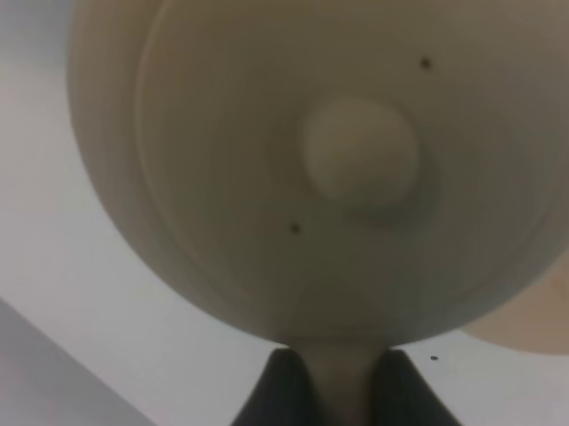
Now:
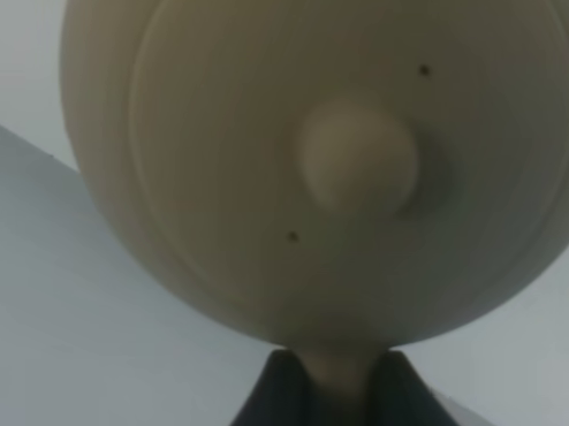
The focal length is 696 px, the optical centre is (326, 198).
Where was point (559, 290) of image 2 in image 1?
hidden
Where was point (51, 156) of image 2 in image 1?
out of view
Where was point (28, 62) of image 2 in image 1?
out of view
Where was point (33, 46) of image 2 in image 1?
out of view
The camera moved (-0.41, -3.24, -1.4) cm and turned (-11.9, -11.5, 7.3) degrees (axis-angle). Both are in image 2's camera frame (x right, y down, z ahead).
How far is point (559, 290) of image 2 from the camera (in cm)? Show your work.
Same point in image 1: hidden, so can't triangulate
Depth by eye: about 33.8 cm
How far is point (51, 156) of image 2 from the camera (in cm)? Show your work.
Same point in image 1: out of view, so can't triangulate
Depth by eye: about 37.8 cm
